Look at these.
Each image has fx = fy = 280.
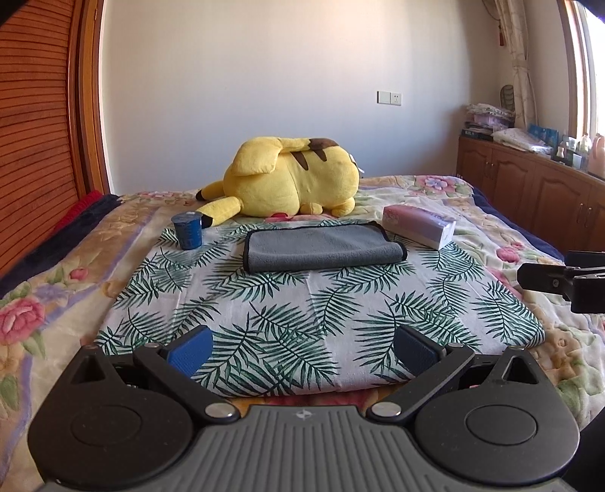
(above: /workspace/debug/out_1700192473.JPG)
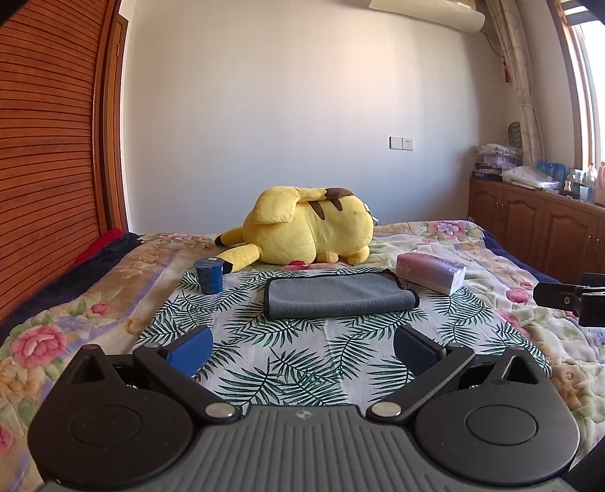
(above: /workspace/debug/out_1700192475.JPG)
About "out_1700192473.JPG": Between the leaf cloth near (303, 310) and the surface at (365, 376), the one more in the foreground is the surface at (365, 376).
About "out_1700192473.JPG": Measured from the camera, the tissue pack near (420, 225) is 55 centimetres away.
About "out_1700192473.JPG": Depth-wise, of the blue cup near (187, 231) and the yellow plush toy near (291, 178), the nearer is the blue cup.
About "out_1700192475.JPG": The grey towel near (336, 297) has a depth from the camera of 54 centimetres.
